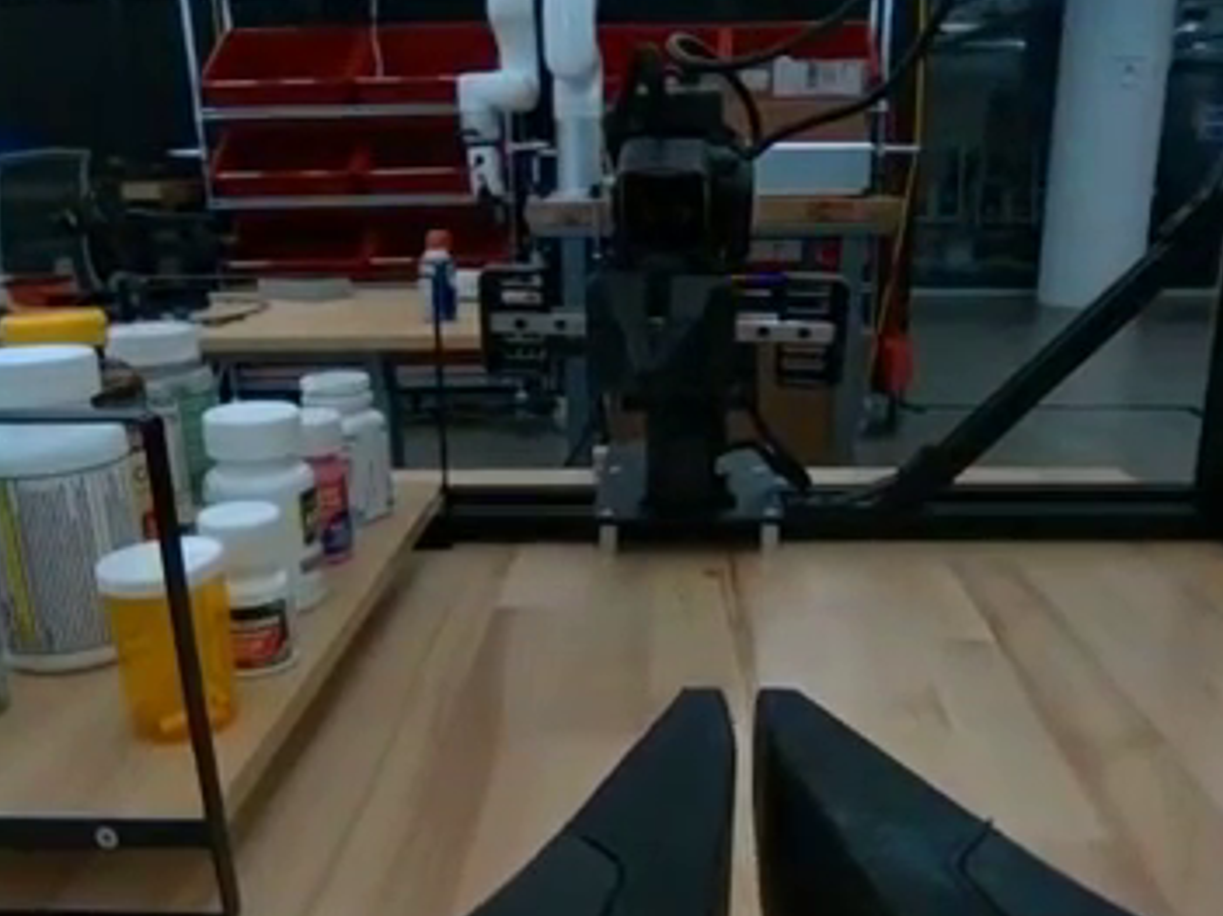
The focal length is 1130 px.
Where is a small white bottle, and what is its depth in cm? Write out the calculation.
Pixel: (336, 388)
Edge pixels: (328, 373), (387, 514)
Apparent size = √((387 − 328)² + (514 − 373)²) = 153 px
True size ≈ 8.9 cm
Distance = focal length × true size / apparent size = 1130 × 8.9 / 153 = 65.7 cm
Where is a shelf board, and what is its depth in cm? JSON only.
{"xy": [57, 764], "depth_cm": 40.0}
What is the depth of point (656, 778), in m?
0.08
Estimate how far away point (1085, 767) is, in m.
0.48
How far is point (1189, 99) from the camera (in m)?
4.76
